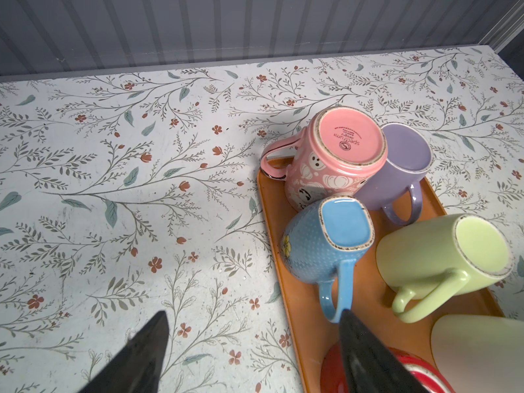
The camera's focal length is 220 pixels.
**Question:** If this image were projected onto a see-through screen, is the tray @ (368, 300) on the right or left for viewers on the projector's side?
**Answer:** right

**Question:** Which side should I shove the white ceramic mug @ (496, 350) from, right or left, so it slides out of the frame across the closer side edge?
**Answer:** left

**Question:** From the camera's view, to which side is the gripper displaced from the white ceramic mug @ (496, 350), right or left?
**Answer:** left

